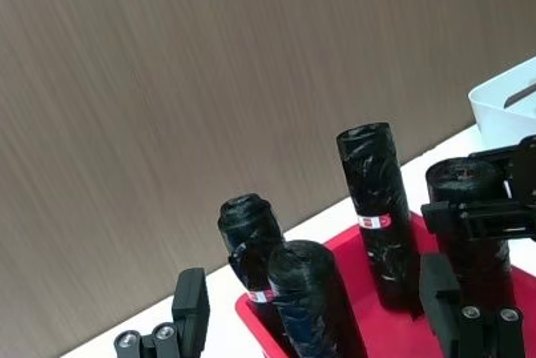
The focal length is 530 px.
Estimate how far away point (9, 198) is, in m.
0.48
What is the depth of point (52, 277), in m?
0.51
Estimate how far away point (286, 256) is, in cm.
29.8
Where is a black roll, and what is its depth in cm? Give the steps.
Position in the image: (311, 300)
Edge pixels: (285, 328), (350, 307)
Size in pixels = √((350 - 285)² + (328 - 307)²) = 68 px
True size ≈ 4.0 cm
Depth = focal length × true size / size in pixels = 530 × 4.0 / 68 = 31.2 cm
